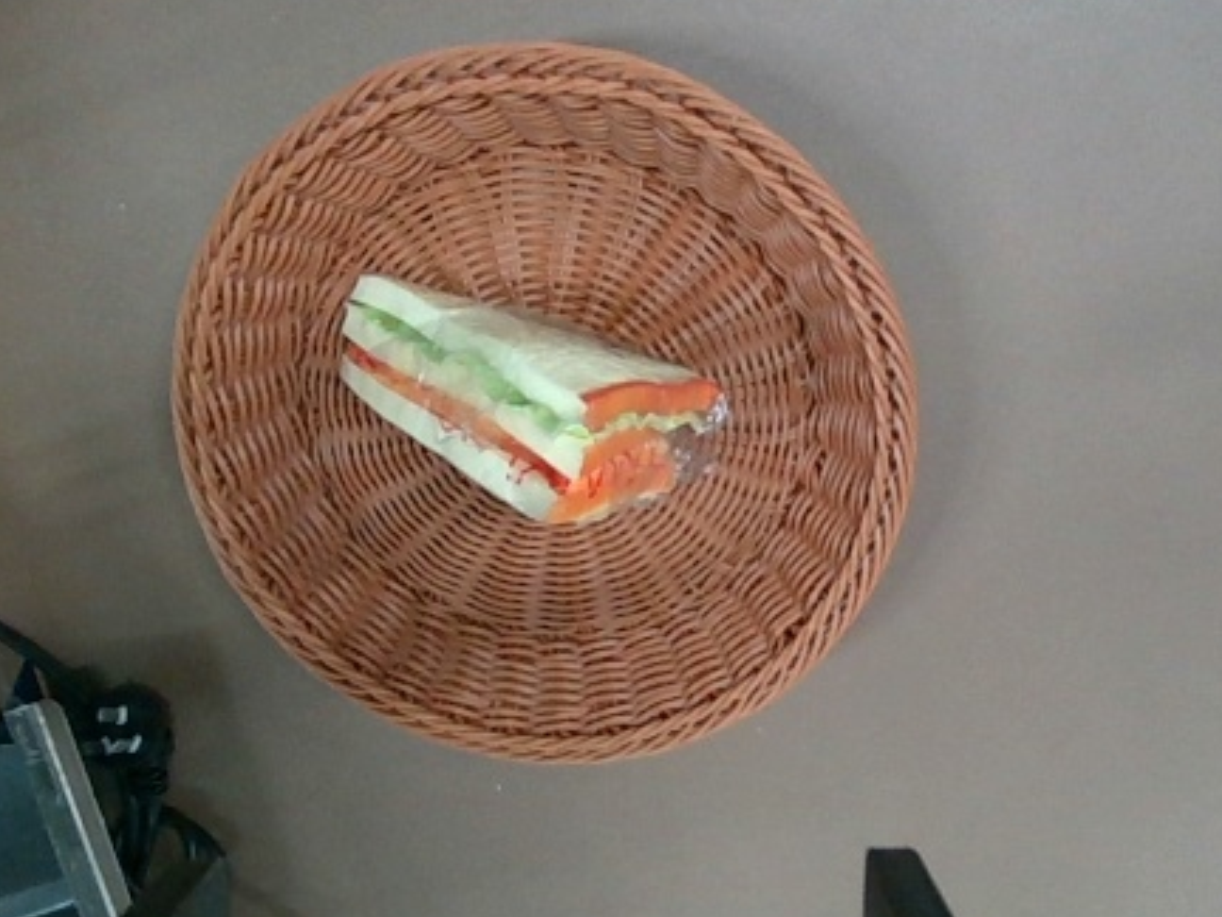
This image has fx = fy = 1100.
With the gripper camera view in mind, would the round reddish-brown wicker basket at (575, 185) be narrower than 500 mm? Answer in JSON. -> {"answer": true}
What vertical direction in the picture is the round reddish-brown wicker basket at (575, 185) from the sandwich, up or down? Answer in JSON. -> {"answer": "up"}
